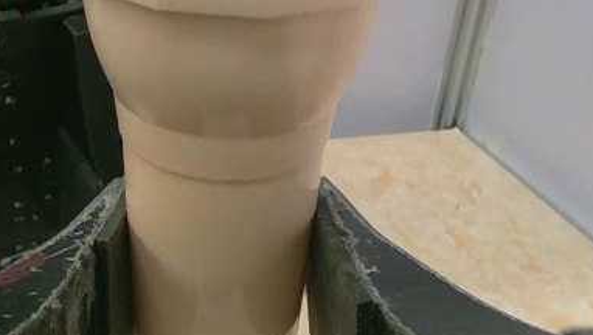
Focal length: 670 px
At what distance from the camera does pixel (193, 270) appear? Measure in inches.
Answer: The camera is 4.4 in from pixel (193, 270).
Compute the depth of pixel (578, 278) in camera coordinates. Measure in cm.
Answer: Somewhere near 63.7 cm.
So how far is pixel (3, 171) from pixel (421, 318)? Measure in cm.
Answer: Close to 16.9 cm.
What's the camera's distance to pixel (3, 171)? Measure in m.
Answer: It's 0.210 m away.
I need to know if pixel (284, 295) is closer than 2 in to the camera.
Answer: no
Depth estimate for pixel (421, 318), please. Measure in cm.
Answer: Around 8.2 cm.
